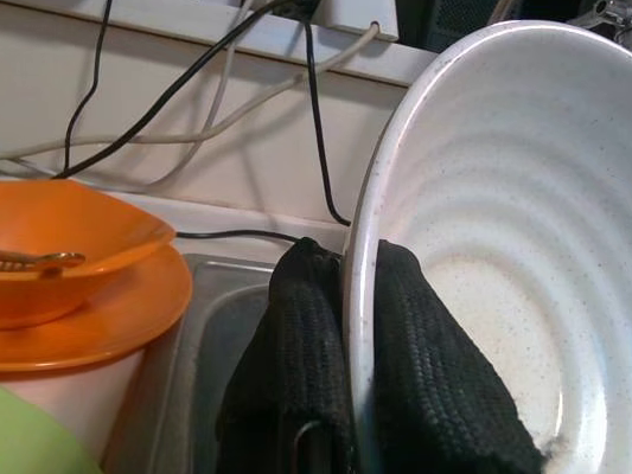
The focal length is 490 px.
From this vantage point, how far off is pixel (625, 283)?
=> 165 millimeters.
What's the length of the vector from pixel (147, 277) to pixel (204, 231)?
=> 162 millimeters.
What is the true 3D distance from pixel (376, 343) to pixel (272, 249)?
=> 474 millimeters.
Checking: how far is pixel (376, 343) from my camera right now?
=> 68 millimeters.
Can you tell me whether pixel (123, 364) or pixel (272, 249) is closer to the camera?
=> Pixel (123, 364).
